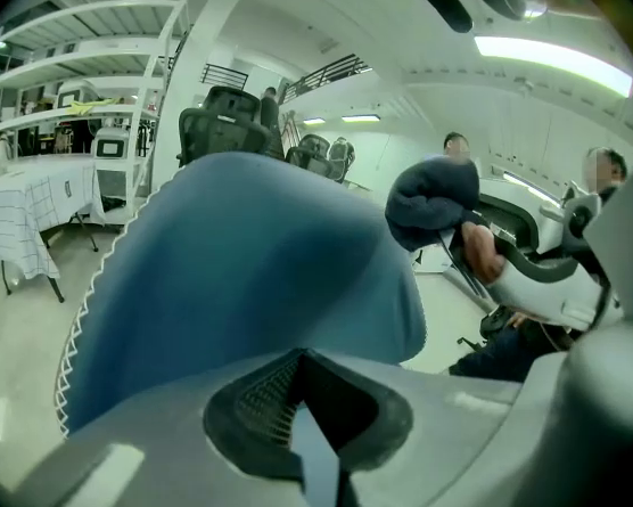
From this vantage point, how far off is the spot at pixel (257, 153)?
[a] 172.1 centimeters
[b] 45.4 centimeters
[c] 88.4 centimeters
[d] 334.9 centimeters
c
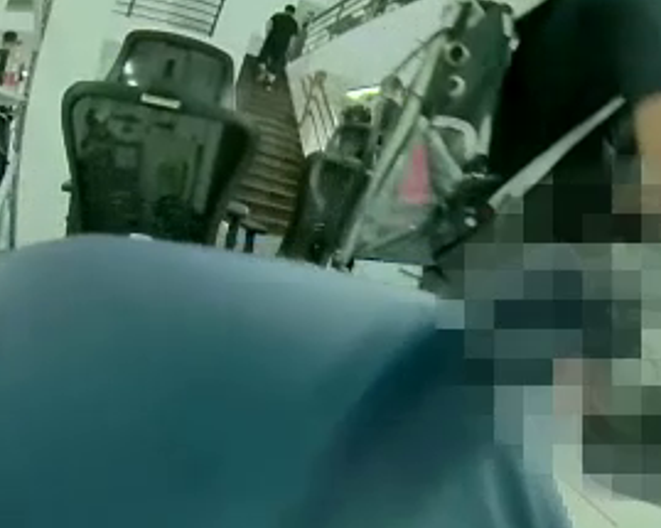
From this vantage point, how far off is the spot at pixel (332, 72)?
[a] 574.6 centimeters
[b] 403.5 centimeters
a
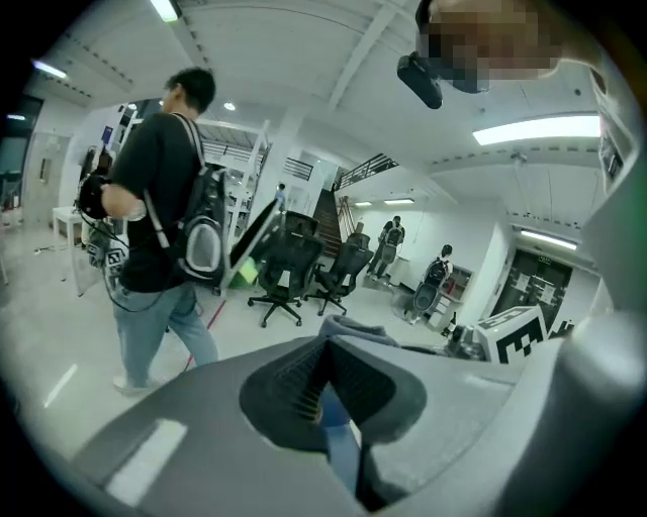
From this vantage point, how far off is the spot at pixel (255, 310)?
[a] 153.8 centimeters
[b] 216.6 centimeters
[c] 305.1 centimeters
a
